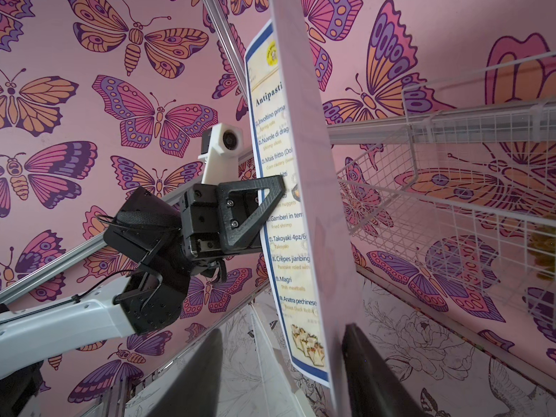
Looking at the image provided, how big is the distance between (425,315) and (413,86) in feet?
1.457

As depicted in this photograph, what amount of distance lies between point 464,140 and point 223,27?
0.666 metres

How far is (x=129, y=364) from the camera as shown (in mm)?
763

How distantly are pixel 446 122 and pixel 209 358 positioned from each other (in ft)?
1.097

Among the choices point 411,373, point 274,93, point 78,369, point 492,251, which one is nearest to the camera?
point 274,93

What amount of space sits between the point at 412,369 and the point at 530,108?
442 mm

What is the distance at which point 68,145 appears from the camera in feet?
1.966

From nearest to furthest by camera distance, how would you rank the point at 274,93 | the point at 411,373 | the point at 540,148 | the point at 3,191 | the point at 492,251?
the point at 274,93 < the point at 540,148 < the point at 492,251 < the point at 411,373 < the point at 3,191

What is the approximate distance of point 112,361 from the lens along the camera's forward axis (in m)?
0.737

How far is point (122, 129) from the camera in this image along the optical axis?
0.637m

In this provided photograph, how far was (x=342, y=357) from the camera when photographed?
9.5cm

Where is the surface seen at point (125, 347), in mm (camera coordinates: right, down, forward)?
(-461, 394, 746)

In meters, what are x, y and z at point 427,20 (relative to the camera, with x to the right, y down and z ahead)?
(0.181, -0.212, 0.283)

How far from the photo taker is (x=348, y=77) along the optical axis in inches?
16.68

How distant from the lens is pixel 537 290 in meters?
0.332

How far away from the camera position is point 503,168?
0.960 feet

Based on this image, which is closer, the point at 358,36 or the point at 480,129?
the point at 480,129

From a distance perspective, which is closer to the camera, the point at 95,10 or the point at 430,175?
the point at 430,175

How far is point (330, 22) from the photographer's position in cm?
39.8

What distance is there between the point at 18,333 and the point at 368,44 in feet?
1.904

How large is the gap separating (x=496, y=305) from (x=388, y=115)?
352 mm

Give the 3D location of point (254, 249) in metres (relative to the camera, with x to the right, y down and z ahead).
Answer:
(-0.025, 0.041, 0.260)

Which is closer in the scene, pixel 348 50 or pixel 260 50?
pixel 260 50
